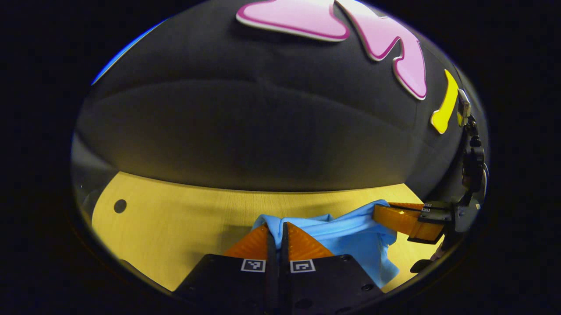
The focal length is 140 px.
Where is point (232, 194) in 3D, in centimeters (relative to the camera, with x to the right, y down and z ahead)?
(-10.9, 8.2, 28.6)

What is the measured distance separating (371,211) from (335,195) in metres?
0.188

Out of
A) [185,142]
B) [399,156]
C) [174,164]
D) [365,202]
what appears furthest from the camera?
[365,202]

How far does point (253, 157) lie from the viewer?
0.195 meters

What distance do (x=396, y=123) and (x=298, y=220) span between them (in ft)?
0.768

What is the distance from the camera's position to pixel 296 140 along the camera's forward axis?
18.0 cm

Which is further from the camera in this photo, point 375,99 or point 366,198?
point 366,198

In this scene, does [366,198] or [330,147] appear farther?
[366,198]

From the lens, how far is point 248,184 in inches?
10.26

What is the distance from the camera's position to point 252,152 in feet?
0.615

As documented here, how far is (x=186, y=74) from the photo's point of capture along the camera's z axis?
86 millimetres

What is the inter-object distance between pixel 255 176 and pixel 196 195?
152 millimetres

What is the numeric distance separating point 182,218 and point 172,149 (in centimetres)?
15.0

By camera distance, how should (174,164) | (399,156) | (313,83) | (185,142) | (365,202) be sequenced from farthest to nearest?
(365,202) > (399,156) > (174,164) > (185,142) > (313,83)

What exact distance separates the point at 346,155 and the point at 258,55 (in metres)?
0.207

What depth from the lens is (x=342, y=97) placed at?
13.8 cm

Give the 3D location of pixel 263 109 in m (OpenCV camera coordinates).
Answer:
(-0.021, -0.061, 0.139)

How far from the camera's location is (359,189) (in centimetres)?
37.0

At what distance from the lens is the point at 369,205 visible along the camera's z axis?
0.155m

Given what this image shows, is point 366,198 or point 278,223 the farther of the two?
point 366,198

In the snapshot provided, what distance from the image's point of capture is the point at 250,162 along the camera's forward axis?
203 mm

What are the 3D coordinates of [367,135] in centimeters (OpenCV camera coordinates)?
(12.9, -4.4, 18.9)

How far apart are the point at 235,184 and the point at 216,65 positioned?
0.224 metres
